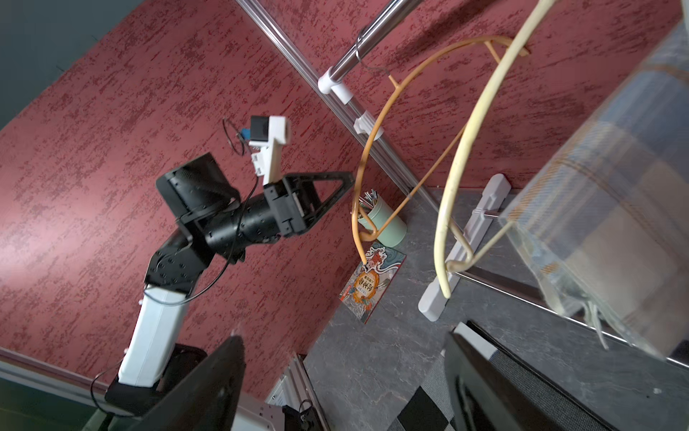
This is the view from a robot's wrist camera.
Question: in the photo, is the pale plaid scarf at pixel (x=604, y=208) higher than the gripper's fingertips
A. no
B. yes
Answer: B.

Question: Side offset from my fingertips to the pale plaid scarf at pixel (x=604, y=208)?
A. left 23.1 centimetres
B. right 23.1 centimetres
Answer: B.

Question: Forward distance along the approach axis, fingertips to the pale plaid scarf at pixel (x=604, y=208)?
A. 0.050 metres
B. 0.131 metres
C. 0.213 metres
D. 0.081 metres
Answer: B.

